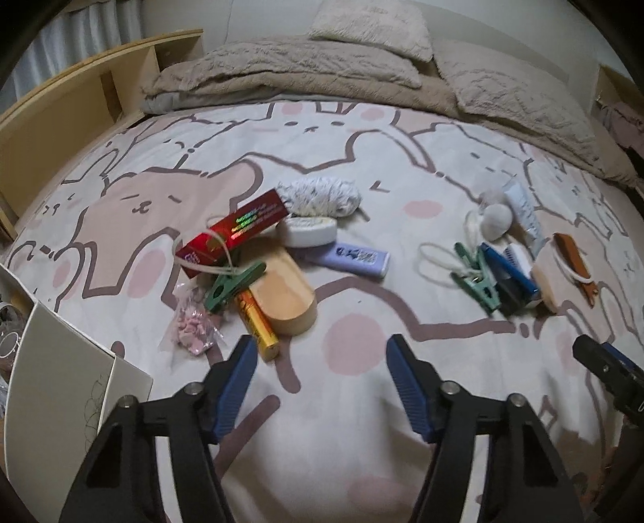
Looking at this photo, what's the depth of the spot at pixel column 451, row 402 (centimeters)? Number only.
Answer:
6.6
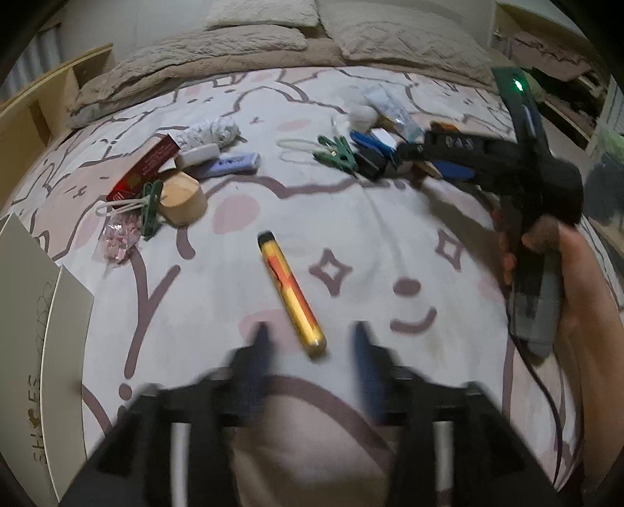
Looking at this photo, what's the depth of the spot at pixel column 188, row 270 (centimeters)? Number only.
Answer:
16.2
